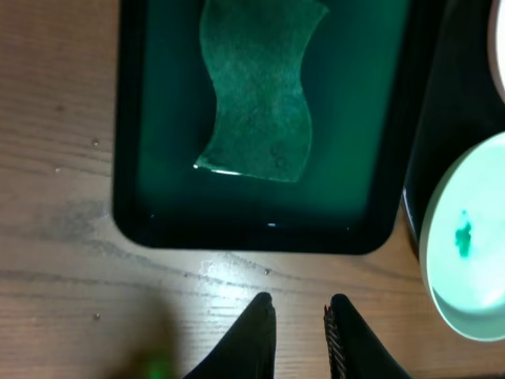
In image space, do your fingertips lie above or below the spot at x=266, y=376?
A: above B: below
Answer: A
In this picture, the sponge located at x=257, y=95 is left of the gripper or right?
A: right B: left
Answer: B
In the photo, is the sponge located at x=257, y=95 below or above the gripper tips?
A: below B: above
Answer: B
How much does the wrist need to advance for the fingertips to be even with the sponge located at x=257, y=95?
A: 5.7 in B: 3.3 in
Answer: A
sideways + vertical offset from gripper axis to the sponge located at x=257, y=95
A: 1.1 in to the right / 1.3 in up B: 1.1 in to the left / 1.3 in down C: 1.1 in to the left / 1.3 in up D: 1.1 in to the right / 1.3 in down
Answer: C
